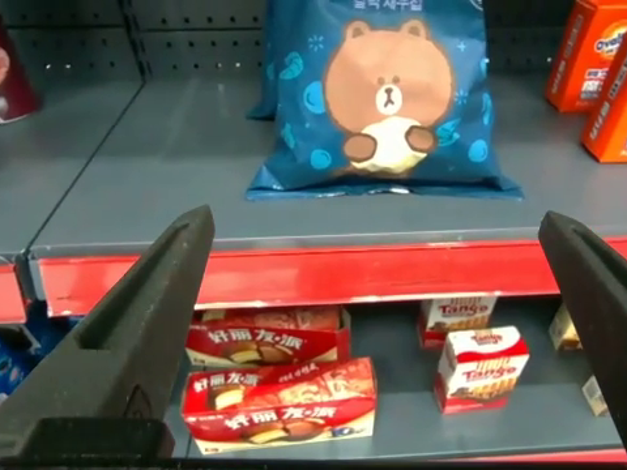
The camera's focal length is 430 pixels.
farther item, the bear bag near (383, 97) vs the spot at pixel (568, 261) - the bear bag near (383, 97)
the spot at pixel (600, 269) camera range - 9.2 cm
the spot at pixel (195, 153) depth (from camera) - 38.5 cm
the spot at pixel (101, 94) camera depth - 48.3 cm
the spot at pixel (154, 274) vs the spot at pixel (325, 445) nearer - the spot at pixel (154, 274)
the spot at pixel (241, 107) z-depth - 44.8 cm
